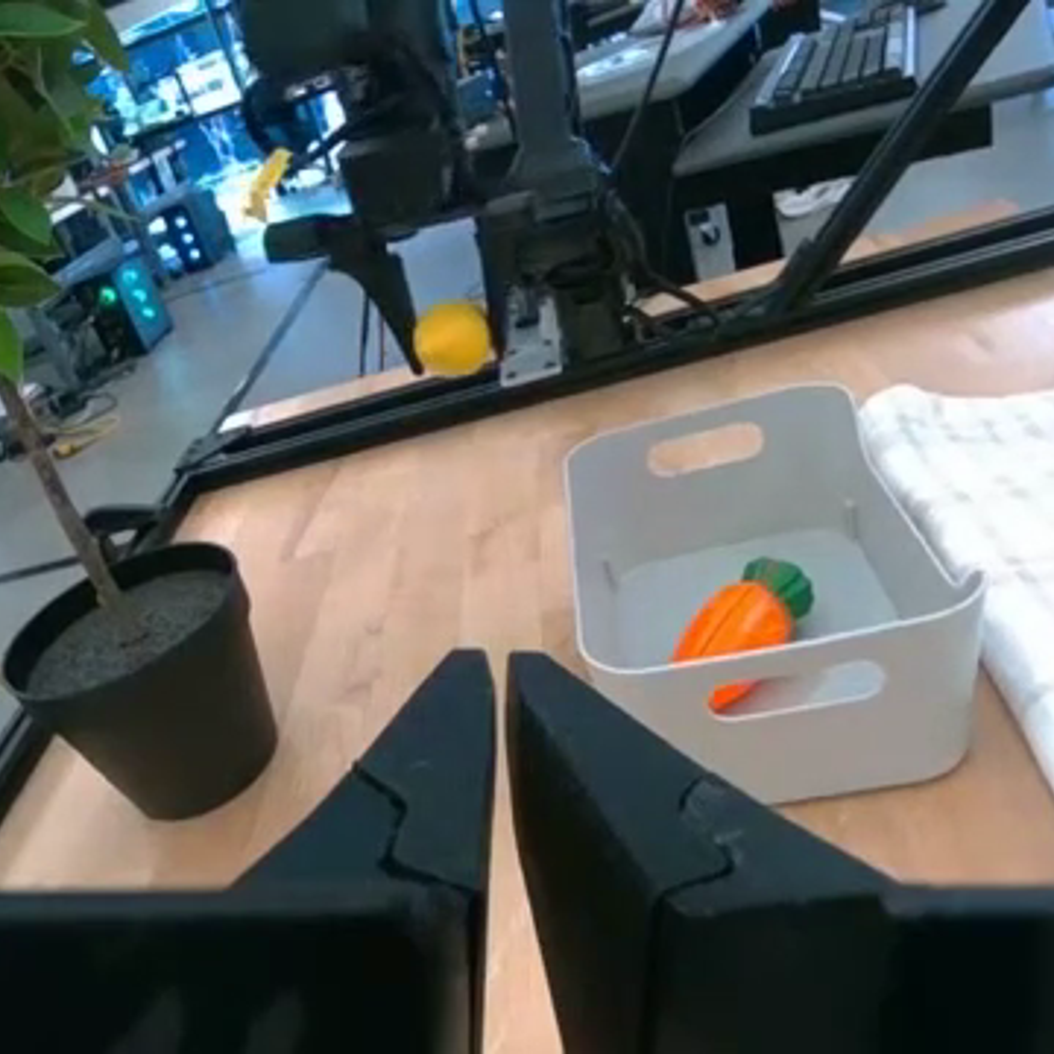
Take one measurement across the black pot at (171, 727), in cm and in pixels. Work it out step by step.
True size ≈ 9.5 cm
Edge pixels: (61, 737), (253, 641)
Size in the image = √((253 − 61)² + (737 − 641)²) = 215 px
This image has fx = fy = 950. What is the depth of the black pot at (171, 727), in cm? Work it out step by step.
Distance = focal length × true size ÷ size in the image = 950 × 9.5 ÷ 215 = 42.0 cm
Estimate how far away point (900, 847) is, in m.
0.326
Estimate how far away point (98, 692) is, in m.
0.402
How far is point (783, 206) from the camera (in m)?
0.999
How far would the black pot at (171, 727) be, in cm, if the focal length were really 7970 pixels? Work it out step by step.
Distance = focal length × true size ÷ size in the image = 7970 × 9.5 ÷ 215 = 352.2 cm
